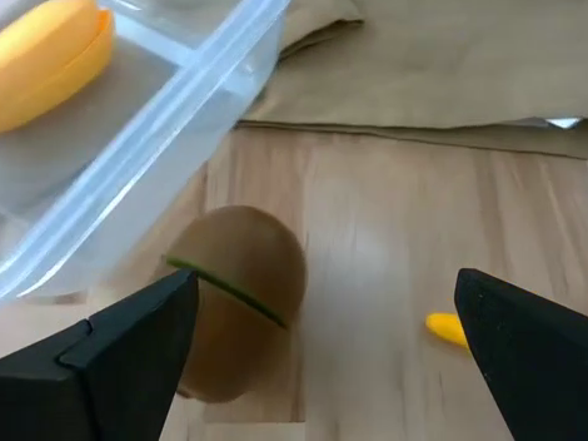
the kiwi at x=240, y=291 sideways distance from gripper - Left 2.7 centimeters.
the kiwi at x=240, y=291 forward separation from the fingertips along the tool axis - 1.0 centimeters.
